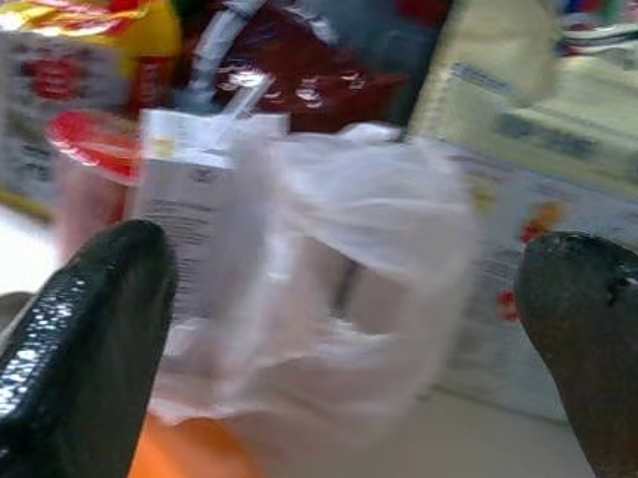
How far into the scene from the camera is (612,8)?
34.4 centimetres

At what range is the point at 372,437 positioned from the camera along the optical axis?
0.24 metres

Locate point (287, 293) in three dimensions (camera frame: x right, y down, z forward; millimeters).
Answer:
(-10, 18, 196)

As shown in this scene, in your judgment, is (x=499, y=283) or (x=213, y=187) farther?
(x=499, y=283)

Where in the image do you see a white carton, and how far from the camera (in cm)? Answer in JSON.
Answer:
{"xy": [188, 215], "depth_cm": 22.4}

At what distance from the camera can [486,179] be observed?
27.7cm

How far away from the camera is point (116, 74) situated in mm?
345

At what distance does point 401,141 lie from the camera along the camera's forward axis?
24.8 cm

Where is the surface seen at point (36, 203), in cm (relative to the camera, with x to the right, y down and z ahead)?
(-17.9, -2.3, 37.3)

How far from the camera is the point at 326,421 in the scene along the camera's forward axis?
0.23 metres

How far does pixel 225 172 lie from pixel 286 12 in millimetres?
203

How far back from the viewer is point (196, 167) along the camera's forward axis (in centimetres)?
21.6

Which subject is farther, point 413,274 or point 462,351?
point 462,351

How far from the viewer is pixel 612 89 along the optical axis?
0.943ft

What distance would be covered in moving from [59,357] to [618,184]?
266 millimetres

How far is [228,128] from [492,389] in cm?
20.0

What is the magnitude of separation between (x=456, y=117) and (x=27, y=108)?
0.831 feet
